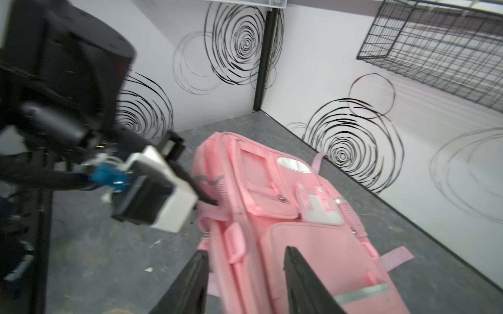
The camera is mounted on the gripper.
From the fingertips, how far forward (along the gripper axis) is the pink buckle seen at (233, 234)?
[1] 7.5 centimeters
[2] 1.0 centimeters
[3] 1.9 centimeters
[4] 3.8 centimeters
1

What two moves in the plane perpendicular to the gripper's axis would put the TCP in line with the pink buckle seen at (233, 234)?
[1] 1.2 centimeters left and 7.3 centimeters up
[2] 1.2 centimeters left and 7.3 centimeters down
2

